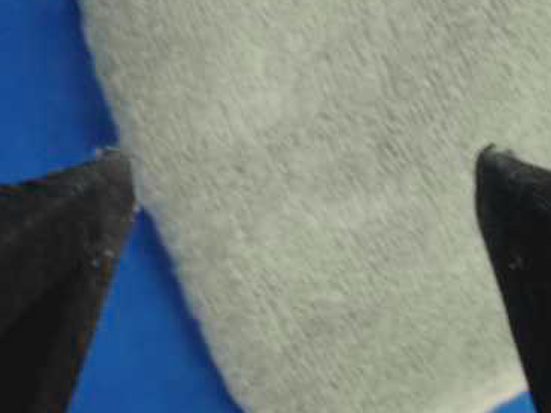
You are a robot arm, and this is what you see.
What is the distance between the camera and the spot at x=434, y=274?
Around 27.0 centimetres

distance from camera to the spot at x=351, y=340?
Around 26.8 centimetres

If I drew a straight line from the spot at x=434, y=274 to the spot at x=110, y=167, how long would it be?
Around 14.0 centimetres

What's the depth to the spot at x=110, y=167?
Around 15.2 centimetres

